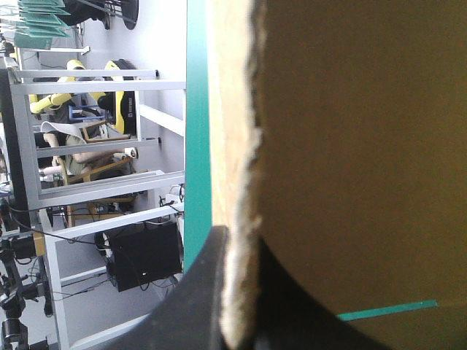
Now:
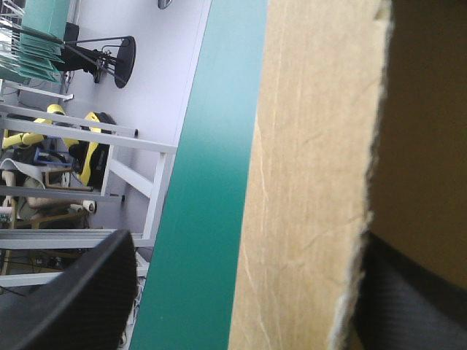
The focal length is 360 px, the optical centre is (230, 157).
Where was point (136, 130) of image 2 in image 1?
[156, 70]
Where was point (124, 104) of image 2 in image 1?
[138, 46]
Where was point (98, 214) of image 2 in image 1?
[140, 158]
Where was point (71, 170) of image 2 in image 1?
[105, 121]
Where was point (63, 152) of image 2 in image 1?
[94, 106]
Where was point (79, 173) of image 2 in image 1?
[114, 124]
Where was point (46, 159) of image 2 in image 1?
[80, 115]
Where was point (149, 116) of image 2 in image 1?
[166, 53]
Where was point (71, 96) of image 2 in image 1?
[88, 48]
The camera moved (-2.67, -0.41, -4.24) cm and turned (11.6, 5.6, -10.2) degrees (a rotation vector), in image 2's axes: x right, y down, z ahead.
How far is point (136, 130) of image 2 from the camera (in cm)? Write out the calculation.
In image 1: (156, 70)
Lens distortion: small
With the camera's turn undone = (156, 70) rotated by (-11.6, -5.6, 10.2) degrees = (132, 128)
Parallax in x = 132 - 136 = -4 px, too small to triangulate
Estimated depth ≈ 323.7 cm
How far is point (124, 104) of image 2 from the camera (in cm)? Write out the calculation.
In image 1: (138, 46)
Lens distortion: small
With the camera's turn undone = (138, 46) rotated by (-11.6, -5.6, 10.2) degrees = (119, 103)
Parallax in x = 119 - 124 = -5 px, too small to triangulate
Estimated depth ≈ 357.5 cm
